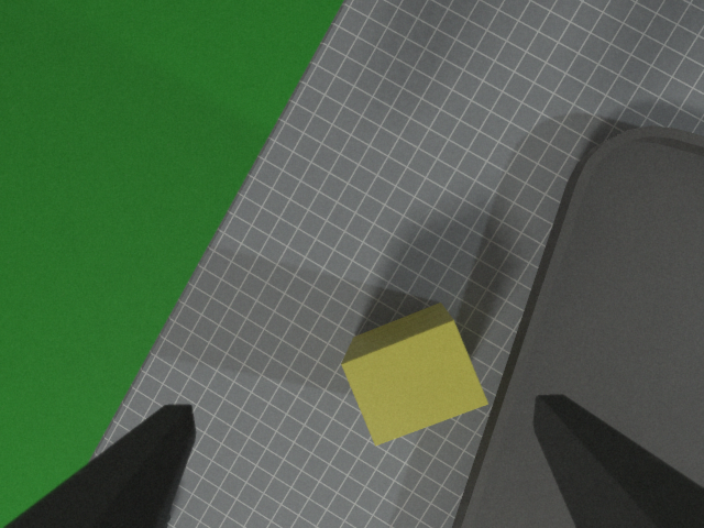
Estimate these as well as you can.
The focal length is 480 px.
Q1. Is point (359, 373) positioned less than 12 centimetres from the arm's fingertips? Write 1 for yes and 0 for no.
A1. 1

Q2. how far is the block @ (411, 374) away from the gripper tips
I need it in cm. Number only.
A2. 5.9

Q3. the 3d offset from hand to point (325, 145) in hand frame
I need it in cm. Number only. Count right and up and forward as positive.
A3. [-1.6, +5.5, +13.0]

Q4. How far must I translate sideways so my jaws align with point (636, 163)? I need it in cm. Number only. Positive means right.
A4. +12.1

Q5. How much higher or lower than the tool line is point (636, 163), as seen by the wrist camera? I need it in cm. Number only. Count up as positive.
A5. +4.9

